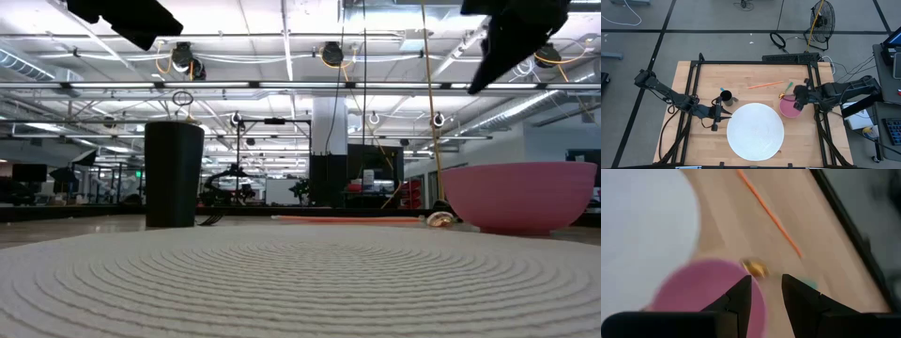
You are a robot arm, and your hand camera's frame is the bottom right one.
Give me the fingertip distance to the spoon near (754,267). approximately 18.6 cm
